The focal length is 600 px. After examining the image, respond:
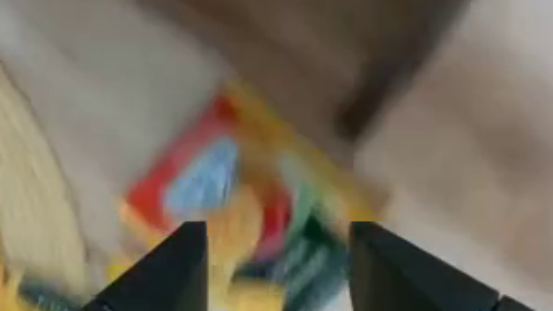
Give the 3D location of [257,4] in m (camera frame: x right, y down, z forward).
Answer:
(-0.007, -0.050, 0.200)

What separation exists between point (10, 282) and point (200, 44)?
0.383 feet

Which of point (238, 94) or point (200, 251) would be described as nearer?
point (200, 251)

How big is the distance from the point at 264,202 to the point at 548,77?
9.5cm

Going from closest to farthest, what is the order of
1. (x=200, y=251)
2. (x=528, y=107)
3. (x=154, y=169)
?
(x=200, y=251) → (x=528, y=107) → (x=154, y=169)

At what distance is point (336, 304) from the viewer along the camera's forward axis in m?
0.201

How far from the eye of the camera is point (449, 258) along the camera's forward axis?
193 mm

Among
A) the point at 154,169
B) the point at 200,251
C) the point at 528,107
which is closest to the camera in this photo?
the point at 200,251

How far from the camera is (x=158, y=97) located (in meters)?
0.213

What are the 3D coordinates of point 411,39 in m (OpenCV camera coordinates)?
(0.041, -0.036, 0.190)

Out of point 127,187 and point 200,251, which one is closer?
point 200,251

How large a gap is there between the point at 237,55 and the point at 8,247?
0.382ft

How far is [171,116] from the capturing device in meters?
0.212

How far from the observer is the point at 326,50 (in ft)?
0.646

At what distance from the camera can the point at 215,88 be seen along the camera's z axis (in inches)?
8.19

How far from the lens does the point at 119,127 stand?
217 mm

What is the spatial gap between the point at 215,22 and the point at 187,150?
0.045 m

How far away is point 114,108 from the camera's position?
21.7 cm

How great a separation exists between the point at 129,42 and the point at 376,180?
0.100m

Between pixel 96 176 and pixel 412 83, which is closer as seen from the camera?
pixel 412 83

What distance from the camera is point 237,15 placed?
7.95 inches

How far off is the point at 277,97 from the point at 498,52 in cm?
7.0

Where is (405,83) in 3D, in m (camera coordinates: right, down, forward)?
(0.041, -0.023, 0.195)
